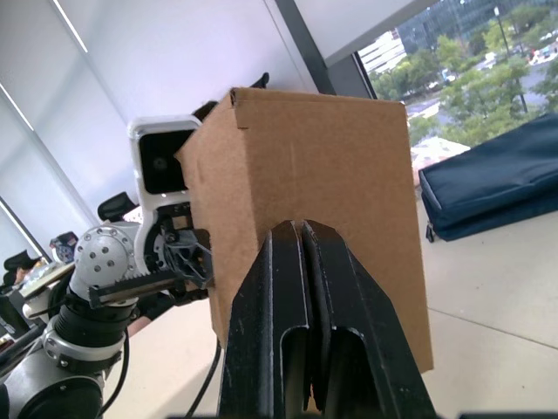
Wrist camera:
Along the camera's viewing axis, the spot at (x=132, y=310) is 29.6 cm out.
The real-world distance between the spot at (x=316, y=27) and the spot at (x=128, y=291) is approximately 101.9 cm.
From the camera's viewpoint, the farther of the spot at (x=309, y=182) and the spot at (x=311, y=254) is the spot at (x=309, y=182).
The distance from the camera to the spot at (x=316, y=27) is 101.1 cm.
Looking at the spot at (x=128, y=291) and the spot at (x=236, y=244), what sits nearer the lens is the spot at (x=236, y=244).
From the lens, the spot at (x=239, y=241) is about 11.7 cm away.
